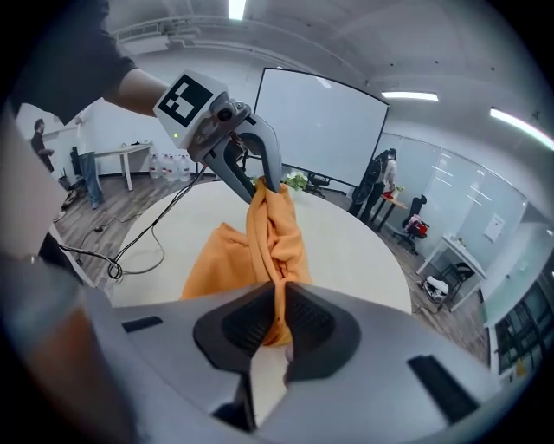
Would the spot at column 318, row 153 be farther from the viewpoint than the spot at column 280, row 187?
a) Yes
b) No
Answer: a
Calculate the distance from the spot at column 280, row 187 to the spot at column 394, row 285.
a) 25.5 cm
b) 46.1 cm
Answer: b
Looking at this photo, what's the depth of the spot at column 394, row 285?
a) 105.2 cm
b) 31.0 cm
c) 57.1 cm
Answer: b
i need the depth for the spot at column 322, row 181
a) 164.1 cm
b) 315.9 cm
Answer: b
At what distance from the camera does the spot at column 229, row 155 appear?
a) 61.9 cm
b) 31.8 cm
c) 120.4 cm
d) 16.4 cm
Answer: d
